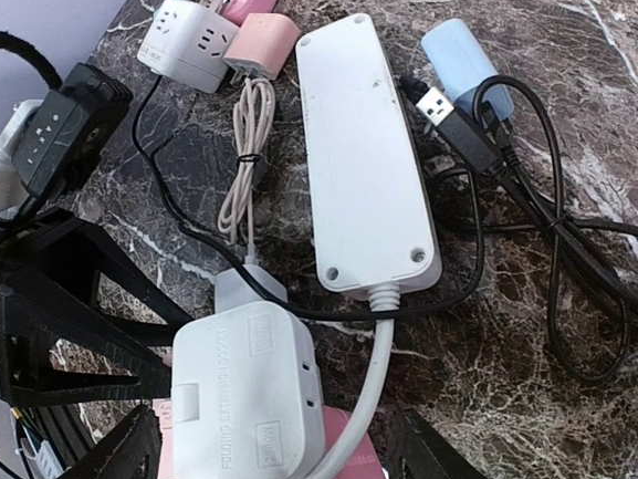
### Where does the plug located at column 187, row 41 sit laterally compared with the fingertips? I need it in centimeters. A rough figure will do.
6 cm to the left

### Would moving the gripper 50 cm in its pointing direction leave it still before the plug located at column 187, row 41?
no

### Does pointing the jaws straight at the plug located at column 187, row 41 require an upward or a downward shift in the gripper camera image?
up

